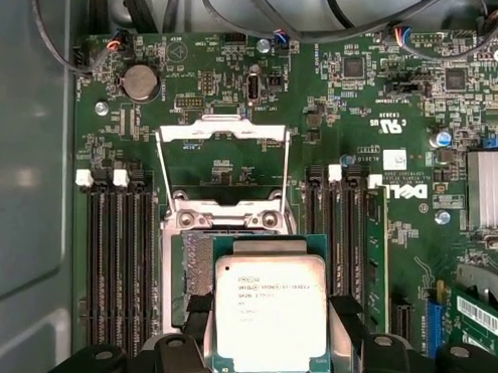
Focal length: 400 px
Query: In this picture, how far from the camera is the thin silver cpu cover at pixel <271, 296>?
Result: 141 millimetres
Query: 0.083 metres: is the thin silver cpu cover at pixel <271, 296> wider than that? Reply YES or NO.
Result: NO
